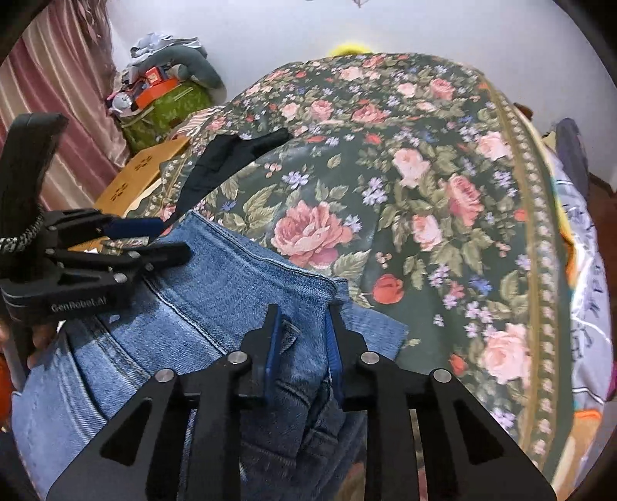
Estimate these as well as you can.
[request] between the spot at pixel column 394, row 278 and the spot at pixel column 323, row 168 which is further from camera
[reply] The spot at pixel column 323, row 168
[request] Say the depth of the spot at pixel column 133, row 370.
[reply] 0.106 m
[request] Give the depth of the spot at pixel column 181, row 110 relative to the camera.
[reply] 1.143 m
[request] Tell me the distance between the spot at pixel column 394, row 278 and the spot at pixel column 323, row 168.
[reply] 0.117 m
